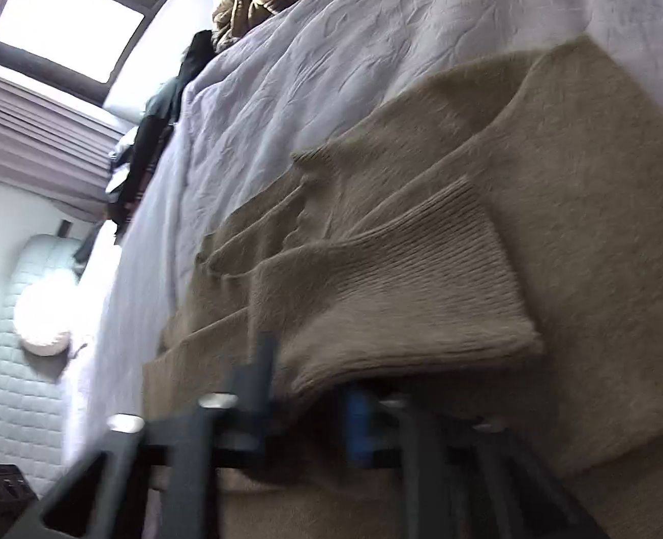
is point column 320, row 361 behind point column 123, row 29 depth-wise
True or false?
False
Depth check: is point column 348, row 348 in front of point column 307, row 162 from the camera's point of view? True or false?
True
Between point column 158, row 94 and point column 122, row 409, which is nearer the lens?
Point column 122, row 409
